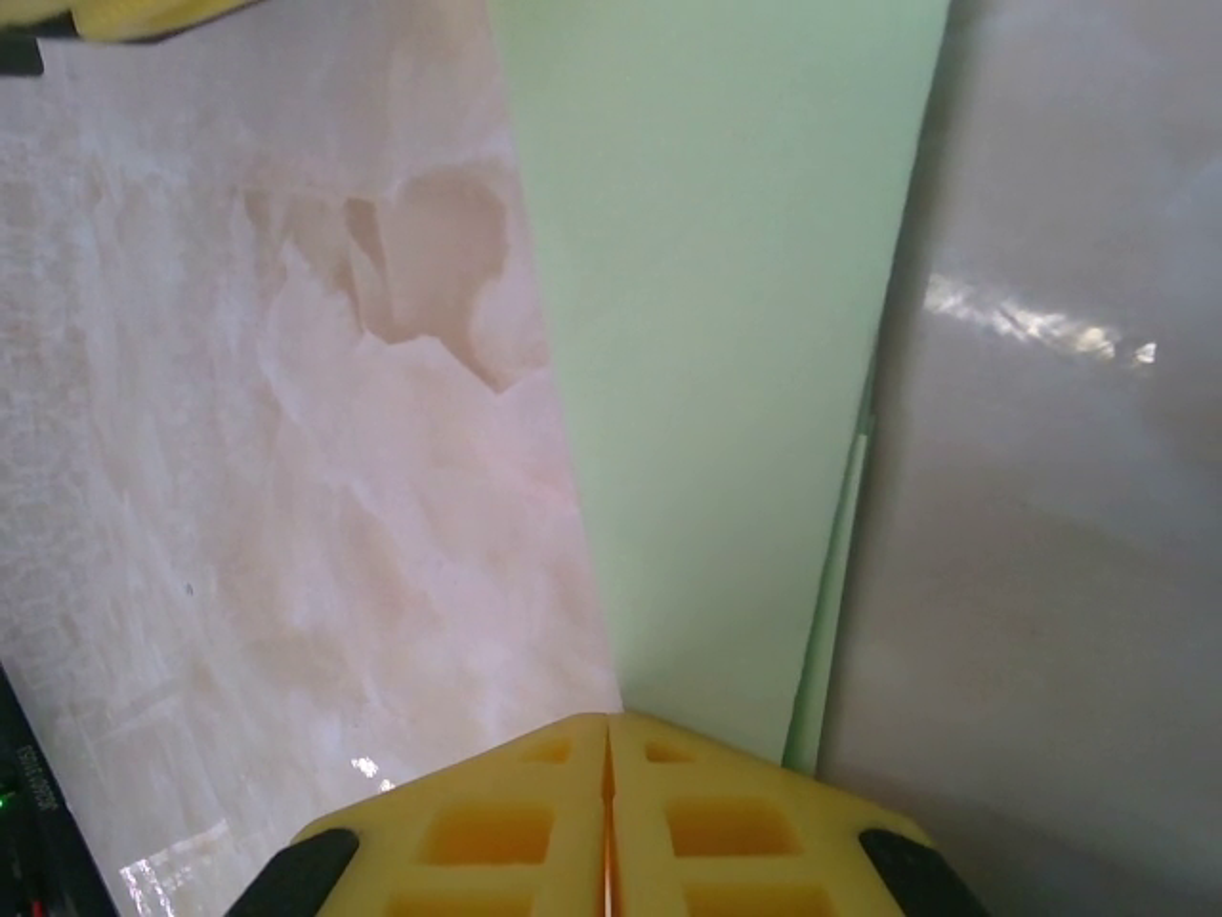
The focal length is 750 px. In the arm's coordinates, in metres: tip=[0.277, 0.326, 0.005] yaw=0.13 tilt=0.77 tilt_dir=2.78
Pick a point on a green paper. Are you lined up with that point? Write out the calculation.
Green paper: at (718, 148)
Going straight down, the gripper lands at: (616, 750)
Offset right in the image ≈ 0.016 m
Offset up in the image ≈ 0.069 m
Image right, in the arm's axes = (cos(yaw), sin(yaw)) = (cos(0.13), sin(0.13)) = (0.992, 0.130)
Image up, in the arm's axes = (-sin(yaw), cos(yaw)) = (-0.130, 0.992)
Move = offset right × image right + offset up × image up = 0.016 × (0.992, 0.130) + 0.069 × (-0.130, 0.992) = (0.007, 0.071) m
Target = tip + move = (0.277, 0.326) + (0.007, 0.071) = (0.284, 0.397) m
Length of the move = √(0.007² + 0.071²) = 0.071 m
Lined up (within 0.02 m)? 0.071 ≥ 0.02, so no
